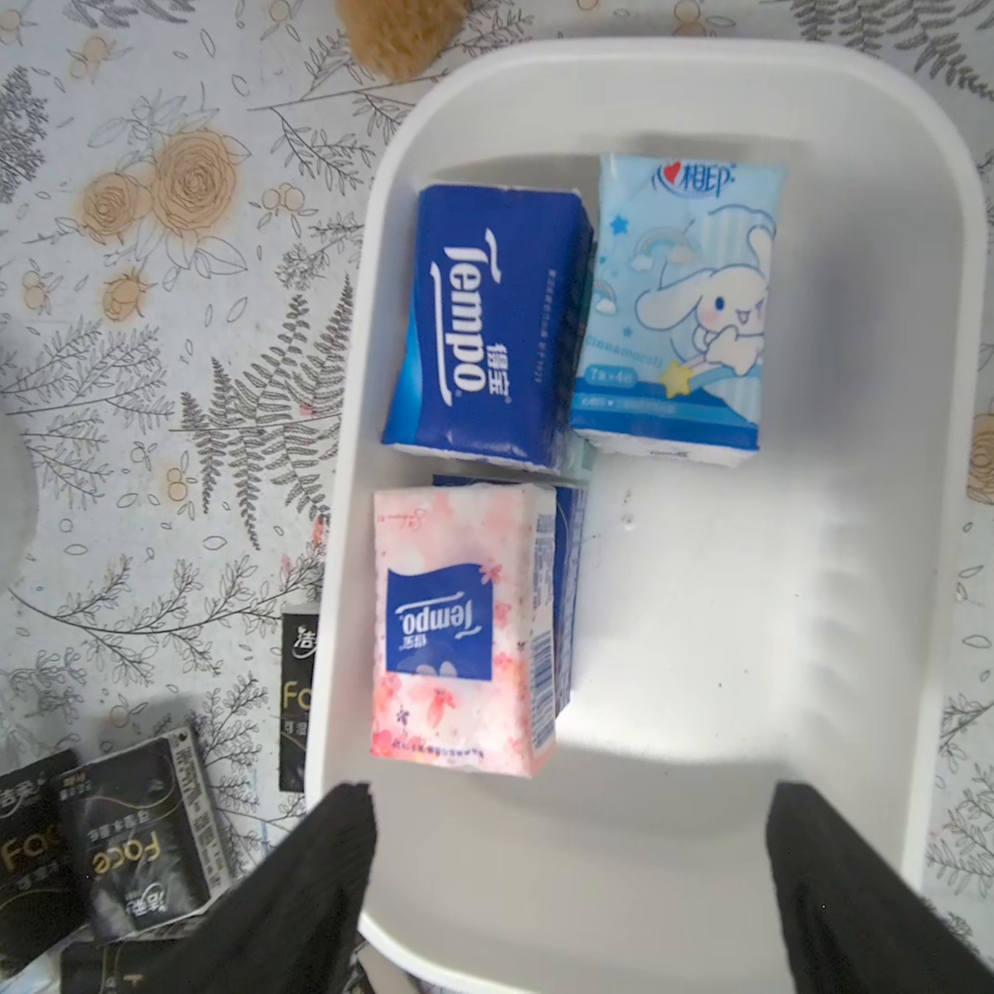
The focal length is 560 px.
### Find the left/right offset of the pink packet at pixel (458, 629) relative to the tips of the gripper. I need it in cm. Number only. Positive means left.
3.2

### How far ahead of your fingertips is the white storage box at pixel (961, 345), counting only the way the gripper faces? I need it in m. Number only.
0.075

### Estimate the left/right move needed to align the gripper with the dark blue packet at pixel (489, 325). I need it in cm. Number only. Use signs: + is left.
2.4

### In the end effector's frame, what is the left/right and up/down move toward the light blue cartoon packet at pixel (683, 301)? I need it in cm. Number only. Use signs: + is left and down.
(-2.9, -6.5)

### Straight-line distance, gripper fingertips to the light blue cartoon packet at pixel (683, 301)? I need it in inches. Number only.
4.5

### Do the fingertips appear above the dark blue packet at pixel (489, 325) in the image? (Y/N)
N.

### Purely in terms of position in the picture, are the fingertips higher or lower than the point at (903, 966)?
Higher.

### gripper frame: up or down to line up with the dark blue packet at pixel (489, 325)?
up

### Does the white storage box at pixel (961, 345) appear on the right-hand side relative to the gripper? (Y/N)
Y.

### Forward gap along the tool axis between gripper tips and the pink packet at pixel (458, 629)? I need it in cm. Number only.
5.8

